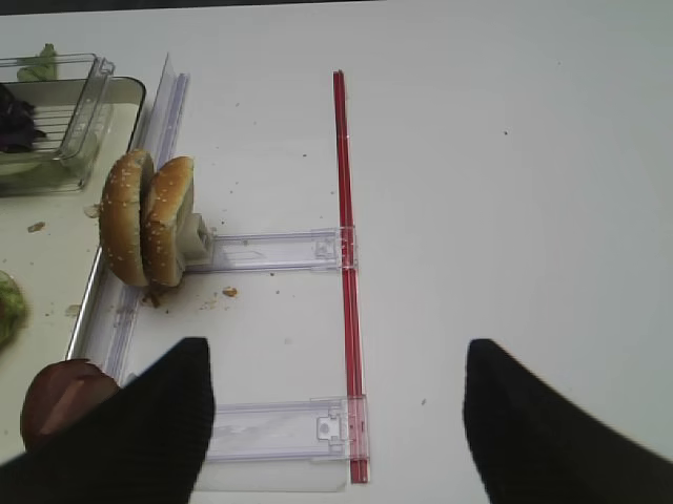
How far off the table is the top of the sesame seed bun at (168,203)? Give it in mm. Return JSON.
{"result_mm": 86}
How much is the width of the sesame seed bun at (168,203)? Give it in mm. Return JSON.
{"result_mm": 26}
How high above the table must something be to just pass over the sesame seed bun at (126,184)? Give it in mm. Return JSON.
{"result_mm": 101}
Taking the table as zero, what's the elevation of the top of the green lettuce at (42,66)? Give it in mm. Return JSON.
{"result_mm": 35}
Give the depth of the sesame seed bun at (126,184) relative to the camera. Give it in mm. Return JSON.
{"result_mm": 320}
